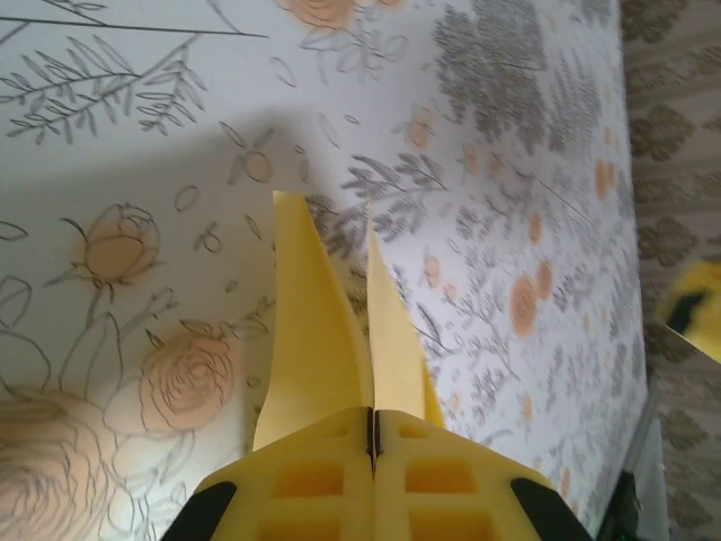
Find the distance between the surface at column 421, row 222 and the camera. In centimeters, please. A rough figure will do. 20 cm.
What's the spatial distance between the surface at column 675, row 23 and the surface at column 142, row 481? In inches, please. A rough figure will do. 26 in.
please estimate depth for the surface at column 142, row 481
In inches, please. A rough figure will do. 4 in.
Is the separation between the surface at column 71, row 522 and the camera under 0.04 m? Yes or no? No.
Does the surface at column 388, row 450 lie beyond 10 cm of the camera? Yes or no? No.
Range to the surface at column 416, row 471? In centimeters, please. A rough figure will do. 7 cm.
